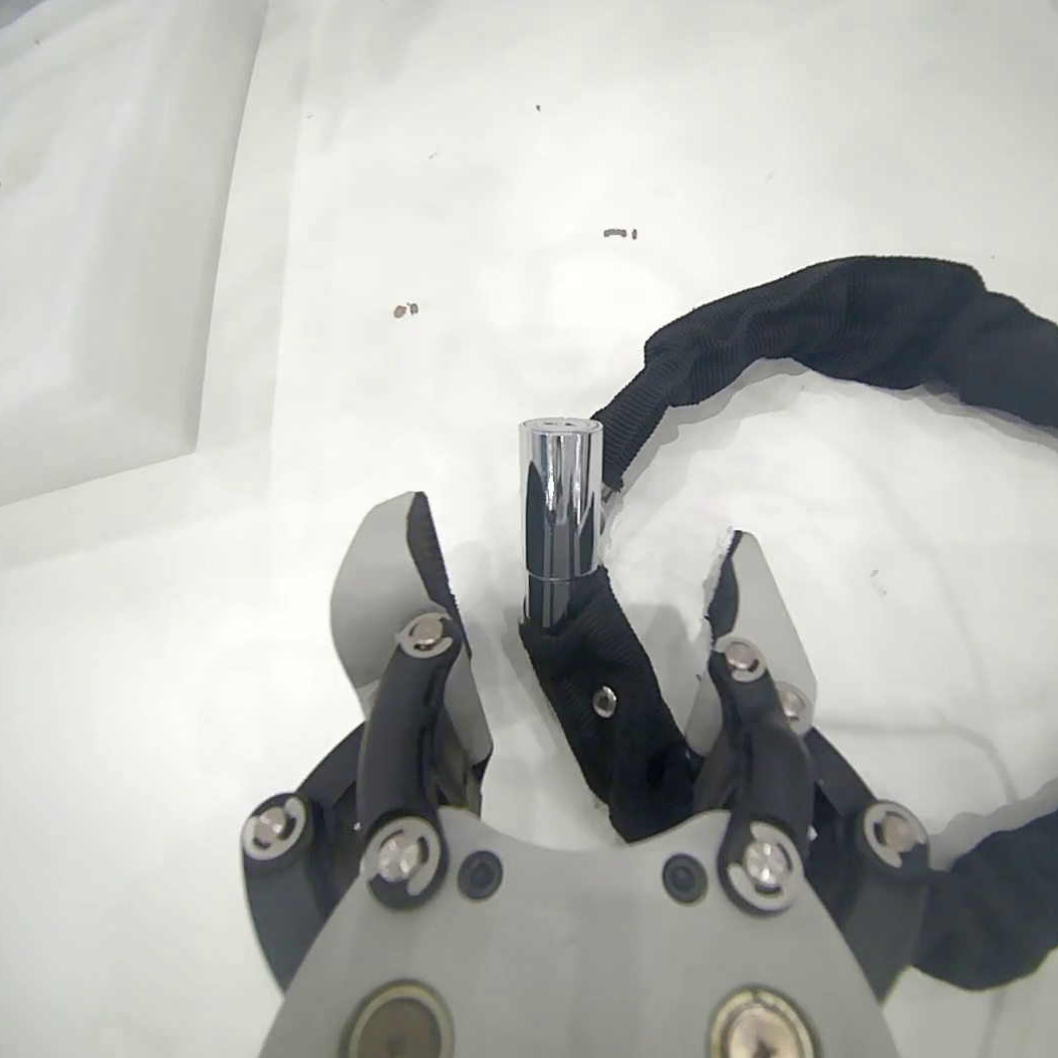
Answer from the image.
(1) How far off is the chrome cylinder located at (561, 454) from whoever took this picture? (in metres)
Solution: 0.100 metres
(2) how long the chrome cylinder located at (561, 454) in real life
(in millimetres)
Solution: 46 millimetres
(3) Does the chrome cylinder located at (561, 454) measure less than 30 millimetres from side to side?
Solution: Yes
